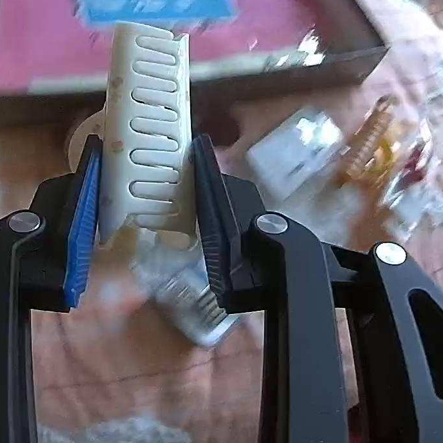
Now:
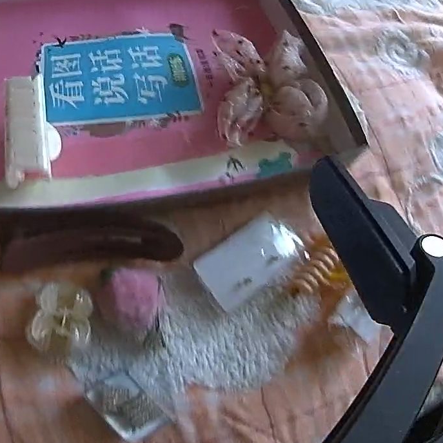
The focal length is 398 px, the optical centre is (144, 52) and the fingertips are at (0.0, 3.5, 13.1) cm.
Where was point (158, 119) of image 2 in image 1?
[197, 23]
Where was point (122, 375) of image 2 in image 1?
[189, 270]
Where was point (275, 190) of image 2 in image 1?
[311, 85]
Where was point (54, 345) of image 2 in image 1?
[118, 243]
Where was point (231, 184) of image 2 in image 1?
[273, 71]
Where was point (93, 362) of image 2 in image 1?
[158, 261]
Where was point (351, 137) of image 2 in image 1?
[369, 40]
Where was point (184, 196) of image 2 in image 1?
[231, 84]
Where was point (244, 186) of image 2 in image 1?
[285, 74]
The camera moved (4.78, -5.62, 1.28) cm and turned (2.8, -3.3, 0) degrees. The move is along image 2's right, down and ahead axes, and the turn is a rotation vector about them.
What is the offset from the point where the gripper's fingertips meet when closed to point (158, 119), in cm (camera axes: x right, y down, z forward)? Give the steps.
Same point in image 1: (197, 23)
Lens distortion: small
With the camera's turn undone = (197, 23) rotated by (-2.8, 3.3, 0) degrees = (220, 42)
Disparity in y = 42 - 119 = -77 px
Pixels from centre = 42 - 52 = -10 px
Depth = (focal length * move down - pixels from centre * move ahead) / disparity = (398 * (-5.62) - (-10) * 1.28) / (-77) = (-2236.76 - (-12.8)) / (-77) = -2223.96 / (-77) = 28.9 cm
Right of the camera = (x - centre x) * depth / focal length = (158 - 144) * 28.9 / 398 = 1.0 cm
Down from the camera = (y - centre y) * depth / focal length = (119 - 52) * 28.9 / 398 = 4.9 cm
From the fingertips = (right, down, depth) - fingertips = (1.0, 4.9, 28.9) - (0.0, 3.5, 13.1) = (1.0, 1.4, 15.8) cm
Between the fingers? no
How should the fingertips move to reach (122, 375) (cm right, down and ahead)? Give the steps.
Same point in image 1: (189, 270)
Lens distortion: too large to triangulate
Depth by eye: about 17.3 cm
Right of the camera: about -1.3 cm
Down from the camera: about 18.7 cm
From the fingertips = (right, down, depth) - fingertips = (-1.3, 18.7, 17.3) - (0.0, 3.5, 13.1) = (-1.3, 15.2, 4.2) cm
Between the fingers? no
